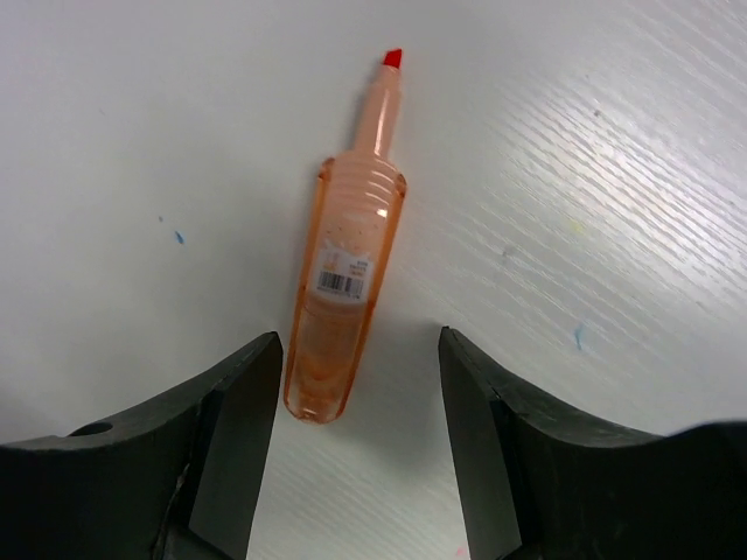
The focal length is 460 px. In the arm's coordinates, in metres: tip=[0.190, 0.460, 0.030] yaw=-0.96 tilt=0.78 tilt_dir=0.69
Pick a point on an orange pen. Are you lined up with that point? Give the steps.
Orange pen: pixel (347, 293)
Going straight down, the gripper lands at: (359, 342)
Gap right in the picture ≈ -0.003 m
Gap up in the picture ≈ 0.017 m
Picture right, in the arm's axes = (cos(yaw), sin(yaw)) = (cos(-0.96), sin(-0.96)) = (0.574, -0.819)
Picture up, in the arm's axes = (-sin(yaw), cos(yaw)) = (0.819, 0.574)
Move = gap right · picture right + gap up · picture up = -0.003 · (0.574, -0.819) + 0.017 · (0.819, 0.574) = (0.012, 0.012) m
Goal = tip + move = (0.190, 0.460) + (0.012, 0.012) = (0.202, 0.472) m
Distance to move = √(0.012² + 0.012²) = 0.017 m
Lined up (within 0.02 m)? 0.017 < 0.02, so yes
